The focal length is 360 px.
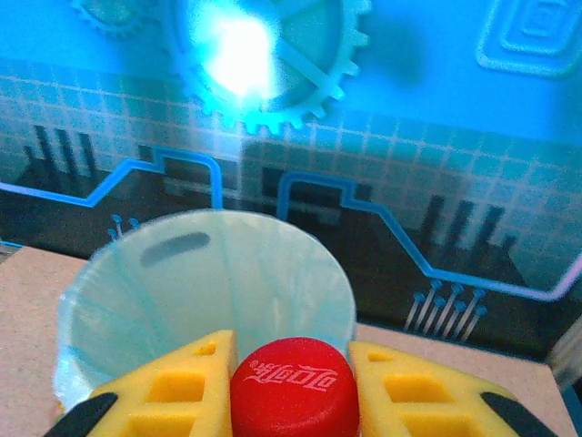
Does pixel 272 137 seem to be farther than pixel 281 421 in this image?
Yes

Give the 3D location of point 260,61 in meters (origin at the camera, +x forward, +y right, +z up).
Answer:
(0.476, -0.043, 0.216)

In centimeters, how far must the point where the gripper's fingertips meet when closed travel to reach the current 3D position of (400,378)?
3.1

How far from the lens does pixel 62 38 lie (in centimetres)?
51.3

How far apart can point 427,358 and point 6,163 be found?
868 mm

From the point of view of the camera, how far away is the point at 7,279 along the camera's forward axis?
705mm

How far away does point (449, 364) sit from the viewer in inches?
25.02

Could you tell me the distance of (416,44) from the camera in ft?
1.395

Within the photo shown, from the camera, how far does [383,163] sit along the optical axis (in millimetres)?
520

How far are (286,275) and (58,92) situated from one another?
47.3 cm

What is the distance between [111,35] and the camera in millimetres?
495

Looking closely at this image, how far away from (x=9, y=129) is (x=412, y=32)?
0.679m

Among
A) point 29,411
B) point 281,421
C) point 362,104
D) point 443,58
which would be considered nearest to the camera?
point 281,421

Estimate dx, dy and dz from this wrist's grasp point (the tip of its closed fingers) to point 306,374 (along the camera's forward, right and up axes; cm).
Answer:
(-1.5, 0.2, 0.1)

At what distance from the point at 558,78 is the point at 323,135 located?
28.9 centimetres

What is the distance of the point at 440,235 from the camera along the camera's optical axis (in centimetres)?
56.6

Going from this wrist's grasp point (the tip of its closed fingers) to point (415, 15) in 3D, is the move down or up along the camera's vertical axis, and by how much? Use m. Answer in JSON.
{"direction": "up", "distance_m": 0.275}

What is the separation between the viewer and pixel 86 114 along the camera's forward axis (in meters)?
0.575

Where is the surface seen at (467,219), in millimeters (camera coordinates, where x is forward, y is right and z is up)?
(540, 268, 4)

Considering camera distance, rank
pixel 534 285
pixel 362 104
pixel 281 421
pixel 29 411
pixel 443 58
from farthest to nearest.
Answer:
1. pixel 534 285
2. pixel 29 411
3. pixel 362 104
4. pixel 443 58
5. pixel 281 421

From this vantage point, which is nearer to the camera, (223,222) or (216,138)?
(223,222)

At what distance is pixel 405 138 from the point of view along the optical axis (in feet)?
1.614

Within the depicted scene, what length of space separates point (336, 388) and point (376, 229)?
528 millimetres

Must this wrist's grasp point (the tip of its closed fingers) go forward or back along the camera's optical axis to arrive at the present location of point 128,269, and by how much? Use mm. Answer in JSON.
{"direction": "forward", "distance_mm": 293}

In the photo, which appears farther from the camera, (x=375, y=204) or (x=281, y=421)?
(x=375, y=204)

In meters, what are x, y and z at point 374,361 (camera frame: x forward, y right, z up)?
(0.076, 0.018, -0.030)

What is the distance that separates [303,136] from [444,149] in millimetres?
198
